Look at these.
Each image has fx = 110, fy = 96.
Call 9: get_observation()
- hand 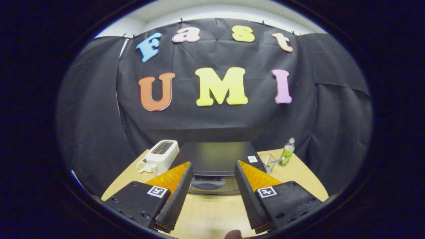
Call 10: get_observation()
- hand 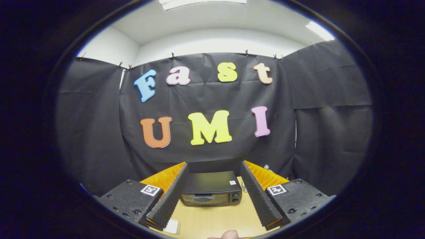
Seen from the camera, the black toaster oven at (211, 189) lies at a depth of 0.441 metres.
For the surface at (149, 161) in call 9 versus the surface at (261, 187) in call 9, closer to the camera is the surface at (261, 187) in call 9.
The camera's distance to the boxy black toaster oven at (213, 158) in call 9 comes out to 0.353 metres.
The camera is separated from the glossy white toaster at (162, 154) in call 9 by 0.411 metres.
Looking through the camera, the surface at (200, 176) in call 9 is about 0.269 metres away.
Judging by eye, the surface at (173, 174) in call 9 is 0.104 metres from the camera.
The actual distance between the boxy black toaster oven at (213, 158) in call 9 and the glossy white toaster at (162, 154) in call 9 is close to 0.236 metres.
